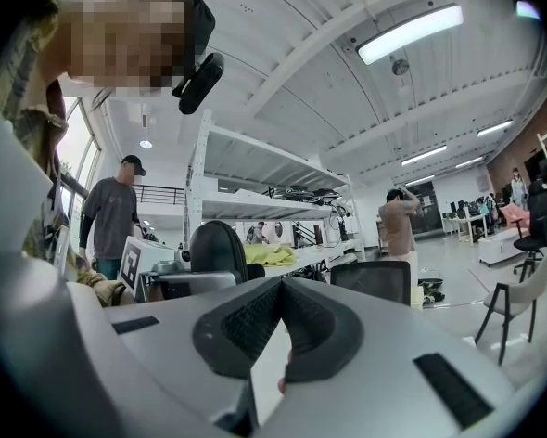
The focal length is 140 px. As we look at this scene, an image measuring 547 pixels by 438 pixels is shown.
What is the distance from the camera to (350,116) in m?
1.845

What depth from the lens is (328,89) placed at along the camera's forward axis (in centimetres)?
137.8

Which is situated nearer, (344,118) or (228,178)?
(228,178)

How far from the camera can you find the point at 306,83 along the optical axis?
1321mm

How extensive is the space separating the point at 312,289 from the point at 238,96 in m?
2.227

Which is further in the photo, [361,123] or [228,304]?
[361,123]

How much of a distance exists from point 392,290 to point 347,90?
92.78 inches

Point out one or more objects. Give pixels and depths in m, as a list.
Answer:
- case (216, 249): 0.146 m

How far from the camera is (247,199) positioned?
78.8cm

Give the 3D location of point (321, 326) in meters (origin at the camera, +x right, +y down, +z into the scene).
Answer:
(0.026, 0.061, 0.067)

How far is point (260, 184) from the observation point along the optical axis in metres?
1.606

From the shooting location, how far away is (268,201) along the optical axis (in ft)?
2.908

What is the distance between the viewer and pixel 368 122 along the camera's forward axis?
1919 millimetres

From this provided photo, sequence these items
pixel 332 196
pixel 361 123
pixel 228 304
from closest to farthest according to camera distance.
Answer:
pixel 228 304 < pixel 332 196 < pixel 361 123

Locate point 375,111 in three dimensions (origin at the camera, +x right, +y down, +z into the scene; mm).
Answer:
(1741, -1811, 1652)

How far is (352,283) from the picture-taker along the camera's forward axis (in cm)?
76.1

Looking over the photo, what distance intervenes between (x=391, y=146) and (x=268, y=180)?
3.456m

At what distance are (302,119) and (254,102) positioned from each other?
0.870m
